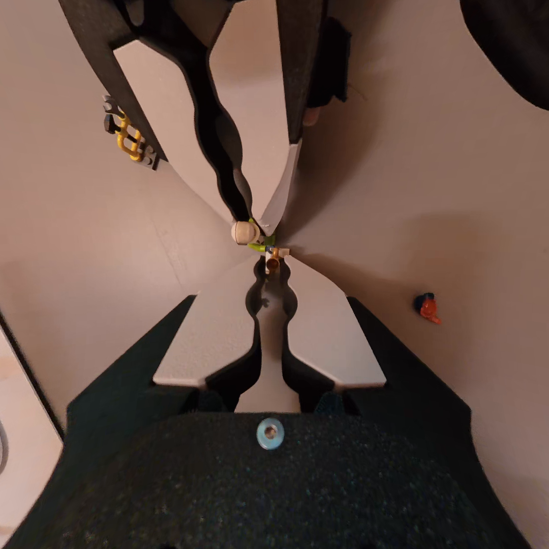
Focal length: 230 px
Prompt: Depth of the round pale-blue-tinted screw at (270, 437) from the viewer? Reply in plain English.
Response: 52 mm or so.

Prompt: Tell me the distance from the viewpoint to the table at (74, 237). Reply in plain English.
Response: I'd estimate 173 mm.

Prompt: i need the depth for pixel (171, 453)
Reply in plain English.
Response: Estimated at 46 mm.

Prompt: Quick one: depth of pixel (178, 416)? Reply in plain English.
Response: Maybe 51 mm.

Prompt: Which would the camera see as farther away: pixel (381, 291) or pixel (318, 0)? Reply in plain English.
Response: Probably pixel (381, 291).

Prompt: Does pixel (353, 383) lie farther from the camera than pixel (308, 108)? True or false?
Response: false

Prompt: Distance from the table at (74, 237) to the round pale-blue-tinted screw at (270, 437)? Reply in plain English.
Response: The distance is about 202 mm.

